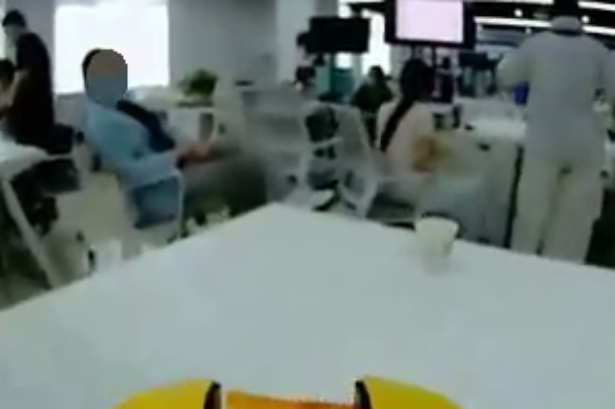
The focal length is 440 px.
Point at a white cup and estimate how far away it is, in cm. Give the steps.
Location: (435, 231)
Edge pixels: (437, 216), (437, 268)
Size in pixels = 268 - 216 = 52 px
Real size ~ 9.1 cm
Depth = focal length * real size / size in pixels = 440 * 9.1 / 52 = 77.0 cm
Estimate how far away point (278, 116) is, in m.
2.503
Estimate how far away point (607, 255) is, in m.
2.214
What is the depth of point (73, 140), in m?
2.246
